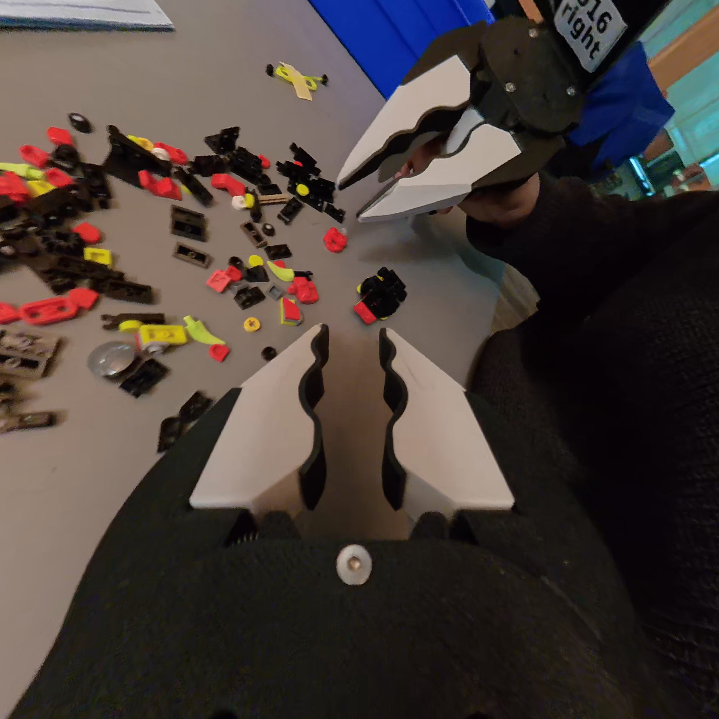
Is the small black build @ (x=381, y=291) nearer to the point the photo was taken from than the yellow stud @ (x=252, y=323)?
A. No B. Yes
A
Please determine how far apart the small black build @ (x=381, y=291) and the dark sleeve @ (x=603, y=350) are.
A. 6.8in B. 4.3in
A
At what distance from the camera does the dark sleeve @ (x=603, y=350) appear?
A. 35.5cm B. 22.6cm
B
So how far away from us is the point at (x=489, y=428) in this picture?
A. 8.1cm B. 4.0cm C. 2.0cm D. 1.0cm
A
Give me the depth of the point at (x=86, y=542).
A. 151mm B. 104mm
B
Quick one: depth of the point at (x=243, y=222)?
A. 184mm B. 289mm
A
